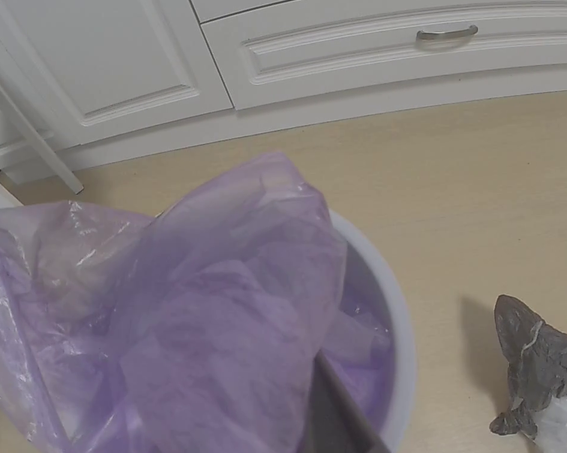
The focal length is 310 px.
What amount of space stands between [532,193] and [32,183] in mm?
1202

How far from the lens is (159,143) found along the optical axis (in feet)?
2.16

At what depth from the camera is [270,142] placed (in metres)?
0.62

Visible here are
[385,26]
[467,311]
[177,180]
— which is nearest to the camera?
[467,311]

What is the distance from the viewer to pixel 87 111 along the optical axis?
0.56 meters

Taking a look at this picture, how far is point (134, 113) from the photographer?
1.873ft

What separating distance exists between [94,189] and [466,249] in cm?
77.6

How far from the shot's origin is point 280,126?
24.33 inches

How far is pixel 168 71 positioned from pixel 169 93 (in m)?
0.05

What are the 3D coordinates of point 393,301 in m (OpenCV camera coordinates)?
(0.060, 0.041, 0.164)

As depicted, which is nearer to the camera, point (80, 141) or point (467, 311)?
point (467, 311)

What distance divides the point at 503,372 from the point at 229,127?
620 millimetres

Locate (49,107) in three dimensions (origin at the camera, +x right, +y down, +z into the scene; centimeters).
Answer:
(-51.5, -24.5, 54.2)

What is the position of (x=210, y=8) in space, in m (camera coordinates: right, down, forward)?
(-0.112, -0.331, 0.396)

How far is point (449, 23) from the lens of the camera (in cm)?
40.4

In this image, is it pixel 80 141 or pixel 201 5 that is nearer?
pixel 201 5

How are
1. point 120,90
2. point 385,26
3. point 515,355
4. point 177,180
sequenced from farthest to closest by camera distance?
1. point 177,180
2. point 120,90
3. point 385,26
4. point 515,355

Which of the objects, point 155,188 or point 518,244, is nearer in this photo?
point 518,244

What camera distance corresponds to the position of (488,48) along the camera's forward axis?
434 millimetres

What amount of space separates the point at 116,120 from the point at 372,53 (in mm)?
527

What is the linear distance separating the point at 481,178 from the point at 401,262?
8.10 inches

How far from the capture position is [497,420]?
0.28 m

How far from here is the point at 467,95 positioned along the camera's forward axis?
0.53m
